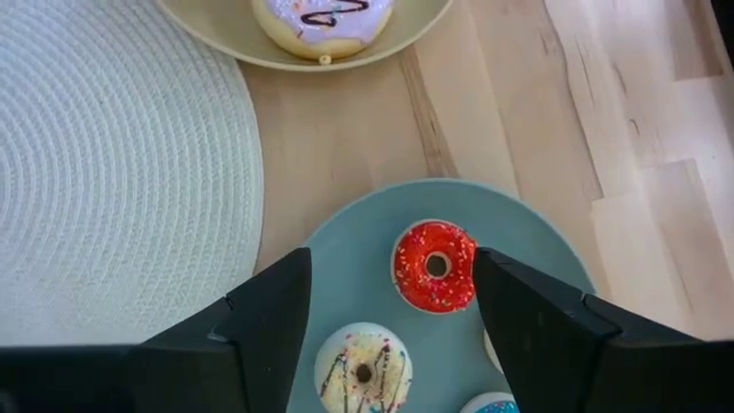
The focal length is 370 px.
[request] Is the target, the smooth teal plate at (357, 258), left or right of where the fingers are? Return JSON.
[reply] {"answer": "left"}
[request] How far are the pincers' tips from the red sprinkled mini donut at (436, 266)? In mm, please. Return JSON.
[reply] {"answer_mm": 89}
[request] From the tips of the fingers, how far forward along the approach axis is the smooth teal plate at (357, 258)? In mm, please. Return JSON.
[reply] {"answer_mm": 83}
